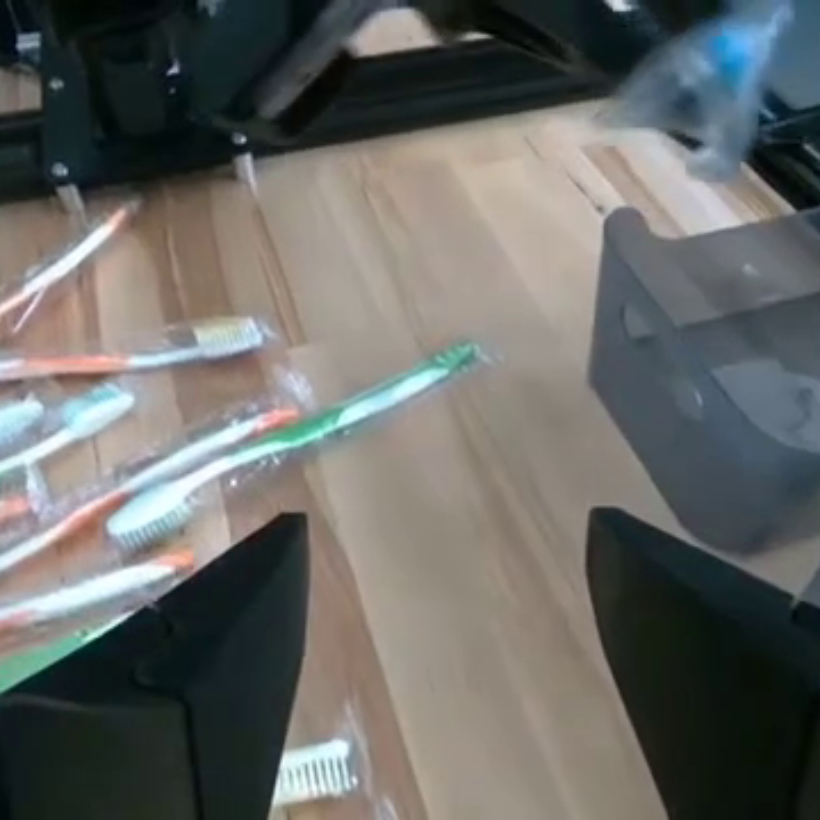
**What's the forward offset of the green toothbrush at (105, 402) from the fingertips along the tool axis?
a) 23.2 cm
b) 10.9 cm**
a

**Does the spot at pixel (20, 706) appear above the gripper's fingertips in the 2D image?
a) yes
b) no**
b

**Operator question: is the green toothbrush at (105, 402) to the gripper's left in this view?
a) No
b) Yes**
b

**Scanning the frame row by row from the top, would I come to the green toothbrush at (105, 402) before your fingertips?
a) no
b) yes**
b

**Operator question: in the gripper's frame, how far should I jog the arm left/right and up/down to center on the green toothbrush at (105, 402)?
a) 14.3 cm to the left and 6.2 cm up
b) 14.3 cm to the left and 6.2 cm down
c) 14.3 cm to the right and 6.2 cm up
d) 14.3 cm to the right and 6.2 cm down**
b

